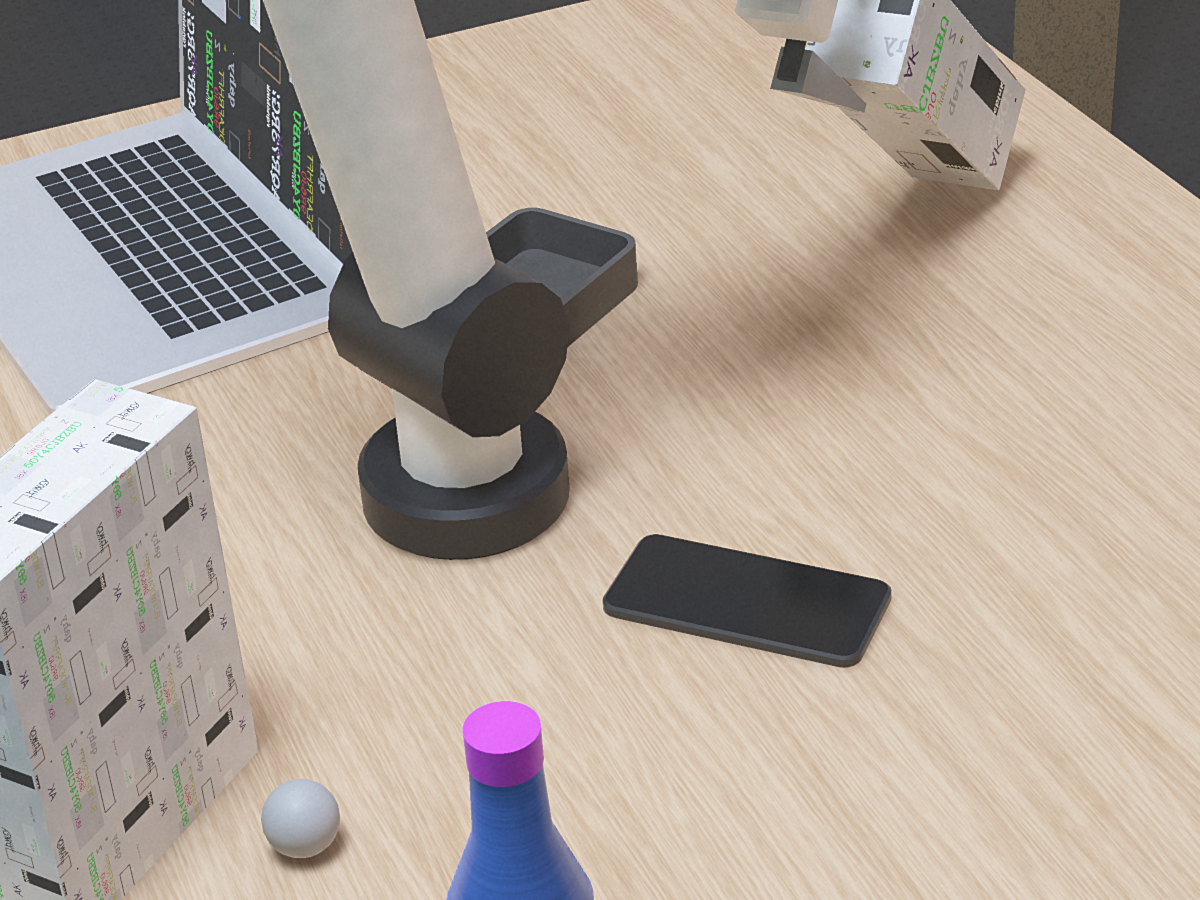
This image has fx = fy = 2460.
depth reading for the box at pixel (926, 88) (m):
1.5
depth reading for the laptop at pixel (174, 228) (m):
1.7
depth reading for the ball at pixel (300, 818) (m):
1.2
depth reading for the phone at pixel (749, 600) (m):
1.3
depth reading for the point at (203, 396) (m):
1.6
